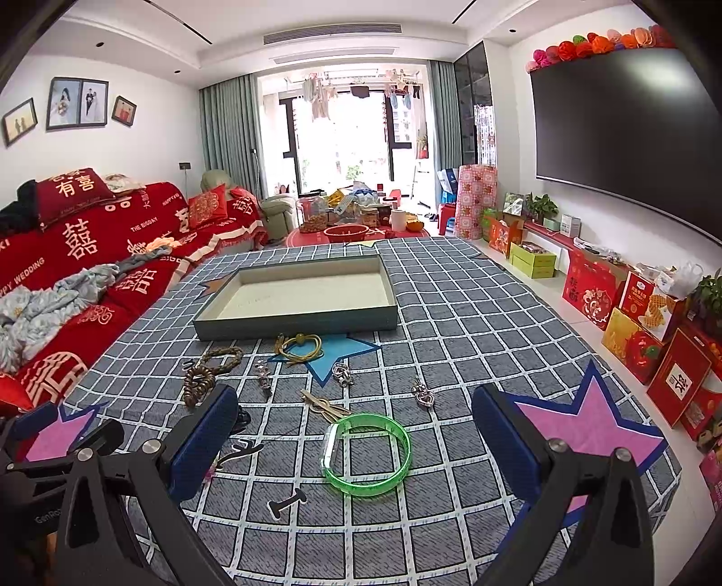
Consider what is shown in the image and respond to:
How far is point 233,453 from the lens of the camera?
0.203 metres

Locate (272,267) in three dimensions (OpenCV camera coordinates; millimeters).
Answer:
(-161, -80, 534)

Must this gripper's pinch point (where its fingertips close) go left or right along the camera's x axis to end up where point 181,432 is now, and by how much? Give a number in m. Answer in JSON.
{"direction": "left", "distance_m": 0.055}

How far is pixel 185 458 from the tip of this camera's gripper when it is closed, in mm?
84

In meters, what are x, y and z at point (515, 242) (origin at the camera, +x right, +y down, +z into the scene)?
(1.369, -0.553, 2.014)

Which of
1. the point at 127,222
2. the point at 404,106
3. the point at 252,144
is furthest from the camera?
the point at 404,106

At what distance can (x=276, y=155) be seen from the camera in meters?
4.096

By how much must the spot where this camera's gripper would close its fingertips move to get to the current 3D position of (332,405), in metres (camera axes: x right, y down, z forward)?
(-0.021, 0.056, 0.125)

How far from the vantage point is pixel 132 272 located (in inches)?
43.14

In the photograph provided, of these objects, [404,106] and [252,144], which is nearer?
[252,144]

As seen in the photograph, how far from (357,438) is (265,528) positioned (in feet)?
0.360

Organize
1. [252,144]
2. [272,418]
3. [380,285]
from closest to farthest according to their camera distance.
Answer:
[272,418], [380,285], [252,144]

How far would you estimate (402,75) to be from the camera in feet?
9.891

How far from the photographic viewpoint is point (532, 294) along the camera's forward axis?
40.6 cm

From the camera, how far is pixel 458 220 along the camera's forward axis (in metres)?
2.581

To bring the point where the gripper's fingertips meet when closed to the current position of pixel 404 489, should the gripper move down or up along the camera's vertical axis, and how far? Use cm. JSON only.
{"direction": "down", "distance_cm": 9.8}

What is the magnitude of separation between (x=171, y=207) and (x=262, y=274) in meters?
2.120

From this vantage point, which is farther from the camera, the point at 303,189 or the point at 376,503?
the point at 303,189

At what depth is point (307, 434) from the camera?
0.738ft

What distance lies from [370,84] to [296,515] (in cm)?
508.9

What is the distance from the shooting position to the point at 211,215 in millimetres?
2093

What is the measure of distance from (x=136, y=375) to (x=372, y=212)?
1.297 metres

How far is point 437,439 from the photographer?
0.209 meters

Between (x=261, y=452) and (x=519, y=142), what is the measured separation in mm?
3184

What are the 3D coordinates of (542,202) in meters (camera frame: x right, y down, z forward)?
(1.667, -0.935, 1.900)

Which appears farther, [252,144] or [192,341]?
[252,144]

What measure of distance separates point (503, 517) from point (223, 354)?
0.357 m
